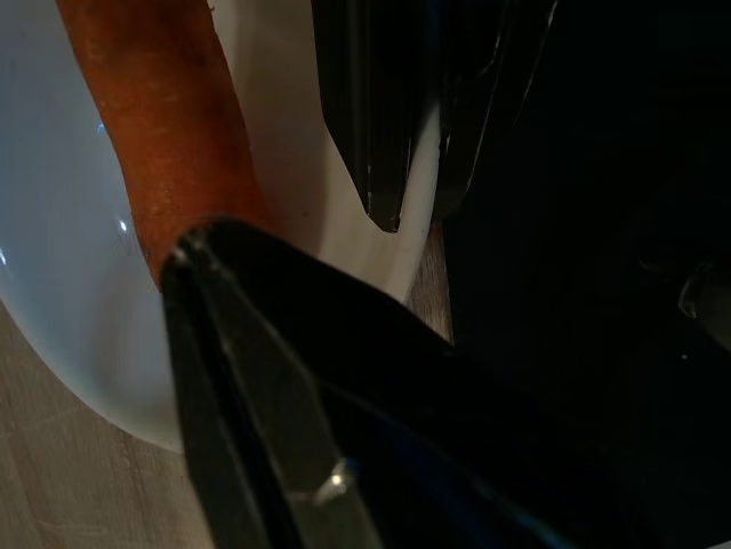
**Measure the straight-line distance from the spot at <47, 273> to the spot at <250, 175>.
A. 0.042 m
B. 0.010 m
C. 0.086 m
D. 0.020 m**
C

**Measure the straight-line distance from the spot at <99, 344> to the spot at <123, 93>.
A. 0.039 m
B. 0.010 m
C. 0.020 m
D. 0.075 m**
D

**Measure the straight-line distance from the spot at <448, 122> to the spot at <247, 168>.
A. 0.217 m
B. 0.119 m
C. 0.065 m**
C

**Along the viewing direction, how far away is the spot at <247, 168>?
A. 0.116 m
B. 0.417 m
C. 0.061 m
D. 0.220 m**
A

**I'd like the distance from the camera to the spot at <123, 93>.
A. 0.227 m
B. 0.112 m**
B

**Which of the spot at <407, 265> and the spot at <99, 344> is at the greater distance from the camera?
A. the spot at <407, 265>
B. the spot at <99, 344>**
B

